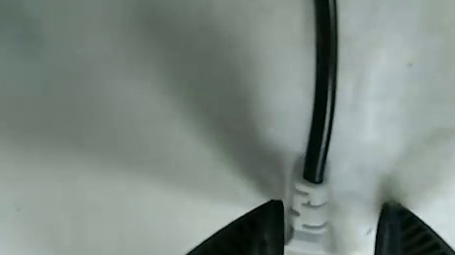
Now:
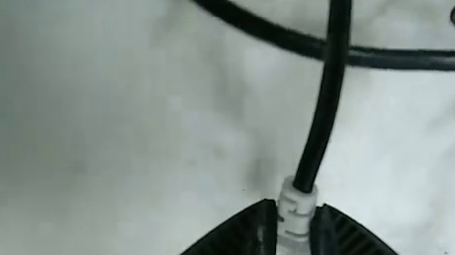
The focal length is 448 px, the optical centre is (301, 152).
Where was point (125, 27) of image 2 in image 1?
out of view
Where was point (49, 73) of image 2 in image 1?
out of view
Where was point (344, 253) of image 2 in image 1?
on the gripper
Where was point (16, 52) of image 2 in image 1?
out of view
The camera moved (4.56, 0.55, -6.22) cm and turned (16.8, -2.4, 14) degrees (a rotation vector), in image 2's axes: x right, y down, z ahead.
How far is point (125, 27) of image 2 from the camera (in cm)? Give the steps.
Match in image 1: out of view, so can't triangulate
Estimated depth ≈ 12.2 cm
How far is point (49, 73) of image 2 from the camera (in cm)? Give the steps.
Match in image 1: out of view, so can't triangulate
Estimated depth ≈ 13.0 cm
